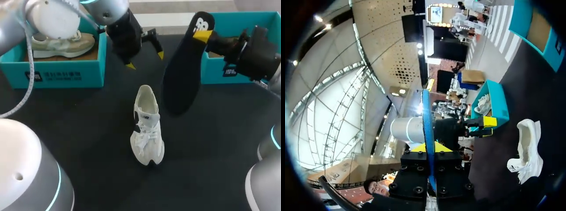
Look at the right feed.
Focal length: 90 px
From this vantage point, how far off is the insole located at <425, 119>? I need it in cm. Looking through the camera, the insole located at <425, 119> is about 9.1 centimeters away.
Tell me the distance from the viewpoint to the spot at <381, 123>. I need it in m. Along the camera's viewing axis, the spot at <381, 123> is 5.541 meters out.
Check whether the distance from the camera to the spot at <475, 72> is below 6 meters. yes
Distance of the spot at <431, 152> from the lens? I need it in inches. The camera sees the spot at <431, 152> at a depth of 3.4 inches.
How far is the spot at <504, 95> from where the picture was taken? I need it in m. The spot at <504, 95> has a depth from the camera of 0.495 meters.
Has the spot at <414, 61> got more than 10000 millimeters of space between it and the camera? no
